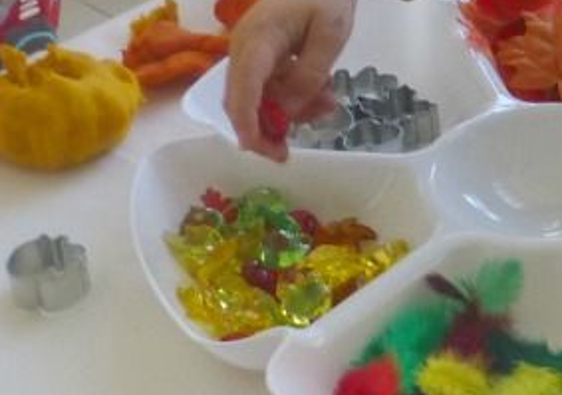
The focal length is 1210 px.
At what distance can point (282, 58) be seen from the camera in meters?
0.60

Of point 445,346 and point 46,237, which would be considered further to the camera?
point 46,237

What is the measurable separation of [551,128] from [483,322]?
0.49 ft

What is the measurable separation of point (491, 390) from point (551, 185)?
0.55 ft

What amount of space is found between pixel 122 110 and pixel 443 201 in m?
0.19

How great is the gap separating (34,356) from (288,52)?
7.5 inches

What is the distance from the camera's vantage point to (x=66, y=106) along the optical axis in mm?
659

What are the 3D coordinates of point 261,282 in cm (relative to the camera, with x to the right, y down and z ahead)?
(-1, 4, 57)

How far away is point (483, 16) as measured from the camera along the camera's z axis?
0.73 m

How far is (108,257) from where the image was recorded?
61cm

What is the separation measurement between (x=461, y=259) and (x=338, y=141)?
131 millimetres

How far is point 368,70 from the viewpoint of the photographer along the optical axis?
710 mm

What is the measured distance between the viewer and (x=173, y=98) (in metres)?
0.73

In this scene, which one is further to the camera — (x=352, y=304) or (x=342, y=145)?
(x=342, y=145)

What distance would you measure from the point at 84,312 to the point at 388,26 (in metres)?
0.27

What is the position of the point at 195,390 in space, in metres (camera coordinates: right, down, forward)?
(-0.04, 0.08, 0.53)

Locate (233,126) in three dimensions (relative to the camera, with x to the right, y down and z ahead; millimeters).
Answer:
(-23, -35, 593)

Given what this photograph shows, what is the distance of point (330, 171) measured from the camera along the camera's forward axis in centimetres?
62

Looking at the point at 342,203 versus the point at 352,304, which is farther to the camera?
the point at 342,203

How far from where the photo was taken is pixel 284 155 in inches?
23.4

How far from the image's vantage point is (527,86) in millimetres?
669
